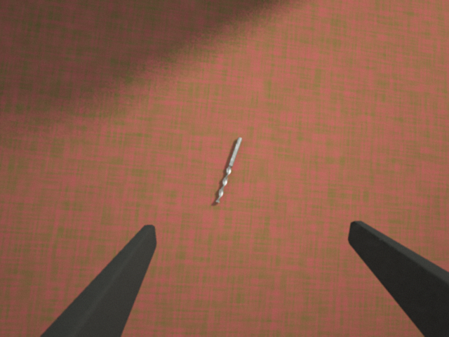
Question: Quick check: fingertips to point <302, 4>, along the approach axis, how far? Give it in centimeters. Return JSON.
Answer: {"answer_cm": 19.2}

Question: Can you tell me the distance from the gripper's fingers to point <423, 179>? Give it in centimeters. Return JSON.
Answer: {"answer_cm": 26.4}

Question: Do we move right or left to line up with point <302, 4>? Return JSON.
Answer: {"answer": "right"}

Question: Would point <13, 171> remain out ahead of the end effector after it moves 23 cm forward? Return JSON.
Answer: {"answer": false}

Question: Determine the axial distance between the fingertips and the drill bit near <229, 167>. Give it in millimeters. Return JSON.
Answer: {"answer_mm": 114}

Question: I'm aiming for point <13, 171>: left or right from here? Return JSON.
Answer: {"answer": "left"}

